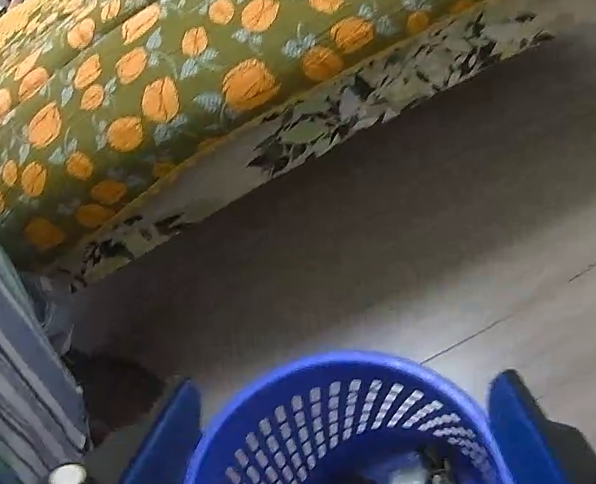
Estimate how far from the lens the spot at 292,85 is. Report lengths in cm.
Approximately 42.1 centimeters

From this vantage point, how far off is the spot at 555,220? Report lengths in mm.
Approximately 581 millimeters

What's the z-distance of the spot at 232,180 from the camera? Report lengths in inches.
Approximately 23.9 inches

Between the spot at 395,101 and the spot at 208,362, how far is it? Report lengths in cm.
Approximately 47.2 centimeters

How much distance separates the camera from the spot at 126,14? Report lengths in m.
Approximately 0.438 meters

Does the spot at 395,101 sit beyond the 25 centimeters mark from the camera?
Yes

